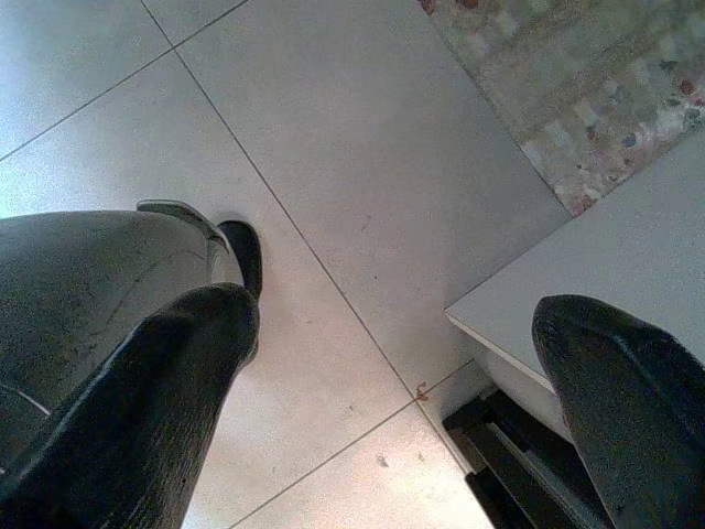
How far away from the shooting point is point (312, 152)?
1.952 feet

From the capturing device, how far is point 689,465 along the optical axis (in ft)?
0.197

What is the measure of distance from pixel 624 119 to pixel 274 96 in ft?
1.624

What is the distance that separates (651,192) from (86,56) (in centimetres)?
73.5

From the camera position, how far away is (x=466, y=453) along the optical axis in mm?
619

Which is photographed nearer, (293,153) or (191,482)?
(191,482)

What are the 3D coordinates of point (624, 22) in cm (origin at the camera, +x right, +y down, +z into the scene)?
(38.0, -33.3, 62.2)

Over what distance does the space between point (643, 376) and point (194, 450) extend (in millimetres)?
74

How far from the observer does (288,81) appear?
1.909 ft

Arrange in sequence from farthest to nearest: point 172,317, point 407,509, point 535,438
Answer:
point 407,509 > point 535,438 > point 172,317

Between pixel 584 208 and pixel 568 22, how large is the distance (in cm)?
25.9

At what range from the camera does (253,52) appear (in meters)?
0.574

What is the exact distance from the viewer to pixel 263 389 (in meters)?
0.623

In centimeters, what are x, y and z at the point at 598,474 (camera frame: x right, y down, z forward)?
(4.5, 3.9, 8.1)

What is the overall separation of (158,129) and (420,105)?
1.138 feet

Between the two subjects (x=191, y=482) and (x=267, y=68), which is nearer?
(x=191, y=482)

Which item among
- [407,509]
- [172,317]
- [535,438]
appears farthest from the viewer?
[407,509]

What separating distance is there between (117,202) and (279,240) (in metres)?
0.215

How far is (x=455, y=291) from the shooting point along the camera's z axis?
0.635 m

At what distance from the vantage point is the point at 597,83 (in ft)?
2.058

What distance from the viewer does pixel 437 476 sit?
2.207 ft

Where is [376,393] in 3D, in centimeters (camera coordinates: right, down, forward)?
(3.4, 19.3, 64.2)

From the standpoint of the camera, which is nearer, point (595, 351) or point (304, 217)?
point (595, 351)
